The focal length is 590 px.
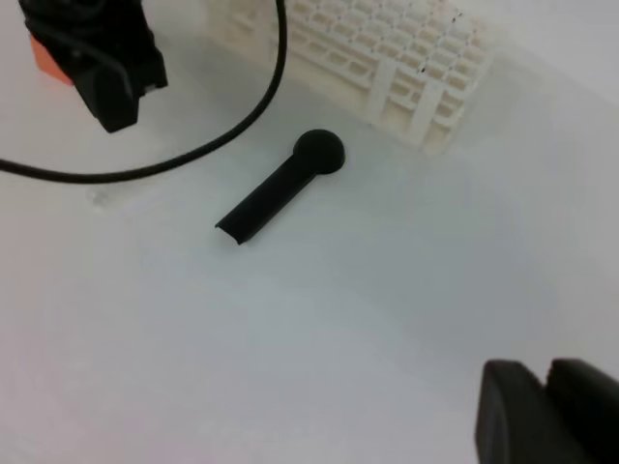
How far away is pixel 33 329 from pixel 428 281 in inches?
10.03

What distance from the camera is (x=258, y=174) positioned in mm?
433

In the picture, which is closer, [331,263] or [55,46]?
[55,46]

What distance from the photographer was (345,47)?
44.7 centimetres

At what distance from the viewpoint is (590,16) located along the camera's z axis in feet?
1.586

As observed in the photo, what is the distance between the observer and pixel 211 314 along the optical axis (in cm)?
37.4

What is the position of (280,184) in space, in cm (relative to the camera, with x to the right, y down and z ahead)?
(-1.3, -4.6, 41.8)

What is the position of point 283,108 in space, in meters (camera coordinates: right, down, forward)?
(-0.012, -0.111, 0.467)

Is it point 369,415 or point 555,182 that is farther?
point 555,182

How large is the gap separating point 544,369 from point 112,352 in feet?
0.891

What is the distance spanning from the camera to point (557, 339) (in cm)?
39.3

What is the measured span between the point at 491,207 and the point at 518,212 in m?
0.021

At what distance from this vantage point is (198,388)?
0.351 meters

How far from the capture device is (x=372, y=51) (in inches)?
17.20

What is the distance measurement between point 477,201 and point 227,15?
25.1cm

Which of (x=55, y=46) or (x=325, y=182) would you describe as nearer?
(x=55, y=46)

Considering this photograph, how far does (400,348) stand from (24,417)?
0.741ft

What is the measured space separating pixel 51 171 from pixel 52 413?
6.67 inches

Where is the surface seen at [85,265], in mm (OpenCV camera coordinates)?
(-138, 10, 381)

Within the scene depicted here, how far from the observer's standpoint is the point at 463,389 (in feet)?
1.211

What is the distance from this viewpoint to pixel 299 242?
1.338ft
